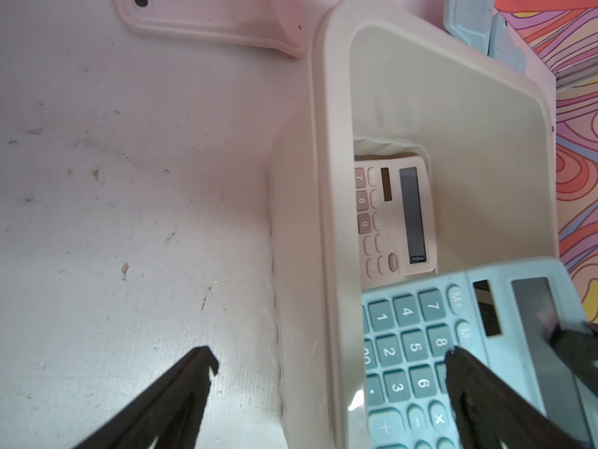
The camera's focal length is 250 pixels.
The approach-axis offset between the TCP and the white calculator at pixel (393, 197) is 7.0in.
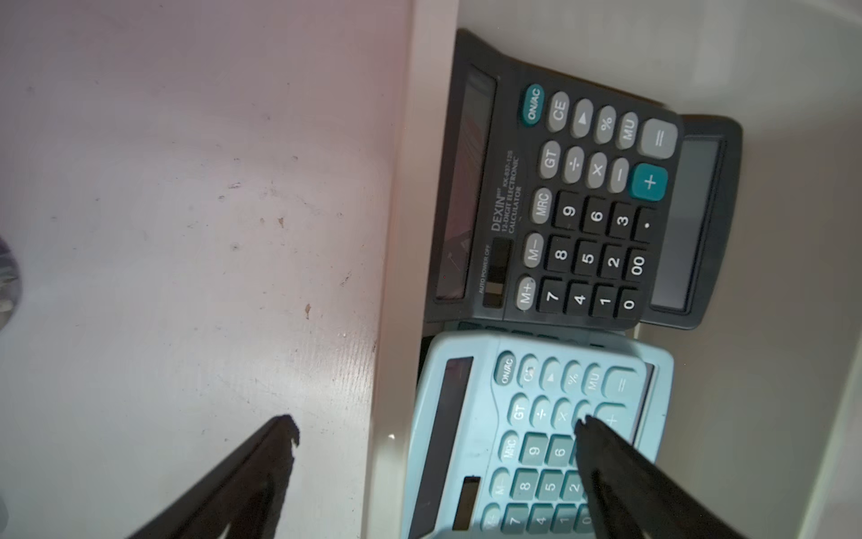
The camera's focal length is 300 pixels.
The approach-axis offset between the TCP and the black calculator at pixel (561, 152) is 4.0in.
